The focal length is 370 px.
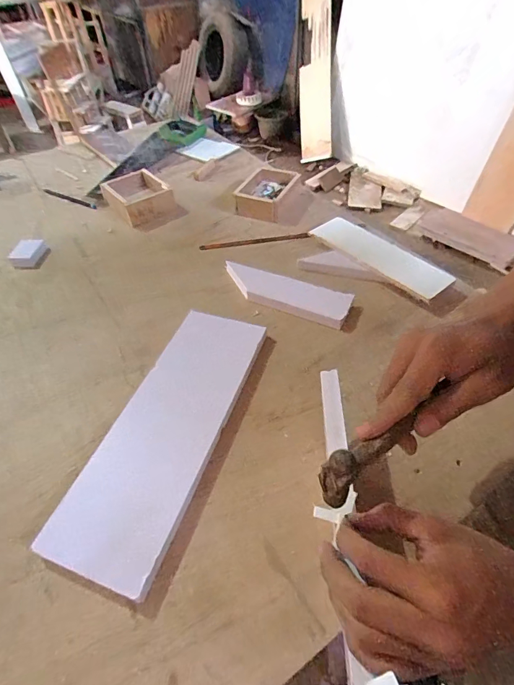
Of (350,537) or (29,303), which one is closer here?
(350,537)

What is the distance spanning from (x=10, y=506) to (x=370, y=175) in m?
2.360

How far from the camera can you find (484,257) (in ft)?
5.442

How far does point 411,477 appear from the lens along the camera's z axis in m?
0.390

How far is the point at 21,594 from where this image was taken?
33.7cm

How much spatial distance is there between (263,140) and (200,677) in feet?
9.274

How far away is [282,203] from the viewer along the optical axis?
736 millimetres

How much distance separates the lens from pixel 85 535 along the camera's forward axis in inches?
13.57

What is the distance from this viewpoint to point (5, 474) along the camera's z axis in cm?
41.6

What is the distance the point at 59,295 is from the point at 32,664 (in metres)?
0.485

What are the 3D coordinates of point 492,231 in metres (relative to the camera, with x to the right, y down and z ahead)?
(1.111, -0.524, 1.766)

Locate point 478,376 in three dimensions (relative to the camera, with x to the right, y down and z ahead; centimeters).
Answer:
(16.4, 2.5, 27.7)

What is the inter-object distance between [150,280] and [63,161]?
1.791 ft

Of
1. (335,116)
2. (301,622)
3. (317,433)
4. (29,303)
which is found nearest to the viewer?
(301,622)

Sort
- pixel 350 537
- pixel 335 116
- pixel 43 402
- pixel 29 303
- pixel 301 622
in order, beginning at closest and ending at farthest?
pixel 350 537 → pixel 301 622 → pixel 43 402 → pixel 29 303 → pixel 335 116

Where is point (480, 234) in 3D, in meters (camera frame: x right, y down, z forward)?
(1.057, -0.511, 1.773)

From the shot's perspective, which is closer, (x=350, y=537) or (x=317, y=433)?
(x=350, y=537)

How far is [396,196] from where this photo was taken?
2073 millimetres

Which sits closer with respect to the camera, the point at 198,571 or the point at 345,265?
the point at 198,571

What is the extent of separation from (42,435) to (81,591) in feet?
0.609

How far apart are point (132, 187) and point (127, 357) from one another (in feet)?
1.507

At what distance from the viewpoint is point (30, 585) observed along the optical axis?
341mm

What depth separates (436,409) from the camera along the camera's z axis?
0.930ft
